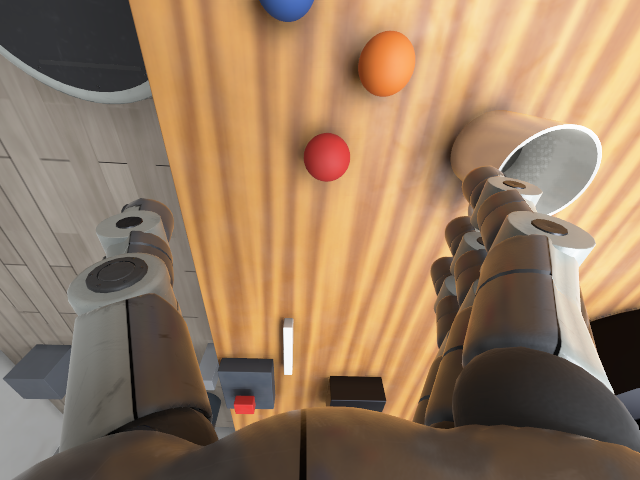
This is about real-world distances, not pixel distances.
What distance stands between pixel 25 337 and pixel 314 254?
2253 millimetres

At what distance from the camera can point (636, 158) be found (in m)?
0.318

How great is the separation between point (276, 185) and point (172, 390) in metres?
0.286

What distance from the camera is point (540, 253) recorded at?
7.0 centimetres

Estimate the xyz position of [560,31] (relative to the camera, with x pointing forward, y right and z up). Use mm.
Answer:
(251, 224, 194)

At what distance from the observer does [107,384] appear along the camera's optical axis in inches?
2.44

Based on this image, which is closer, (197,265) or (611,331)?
(197,265)

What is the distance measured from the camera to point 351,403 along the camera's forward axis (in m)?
0.528

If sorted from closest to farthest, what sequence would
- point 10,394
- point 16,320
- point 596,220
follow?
1. point 596,220
2. point 16,320
3. point 10,394

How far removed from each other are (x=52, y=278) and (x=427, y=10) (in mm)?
1907

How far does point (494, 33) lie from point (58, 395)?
2.450 metres

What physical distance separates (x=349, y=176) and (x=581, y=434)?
307mm

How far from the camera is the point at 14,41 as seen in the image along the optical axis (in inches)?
25.13

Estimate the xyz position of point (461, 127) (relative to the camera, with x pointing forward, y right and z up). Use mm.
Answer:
(296, 156, 124)

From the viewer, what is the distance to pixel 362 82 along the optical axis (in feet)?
0.807

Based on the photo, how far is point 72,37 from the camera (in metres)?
0.636

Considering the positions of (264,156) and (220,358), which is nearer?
(264,156)

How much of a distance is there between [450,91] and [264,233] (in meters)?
0.271

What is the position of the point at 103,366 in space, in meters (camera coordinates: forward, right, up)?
(0.066, -0.053, -0.031)

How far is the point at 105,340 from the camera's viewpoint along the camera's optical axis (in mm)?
71

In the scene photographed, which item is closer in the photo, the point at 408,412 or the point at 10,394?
the point at 408,412

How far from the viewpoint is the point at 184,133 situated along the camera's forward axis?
0.296 meters

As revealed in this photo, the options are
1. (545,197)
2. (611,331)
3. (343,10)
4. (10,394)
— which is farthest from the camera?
(10,394)
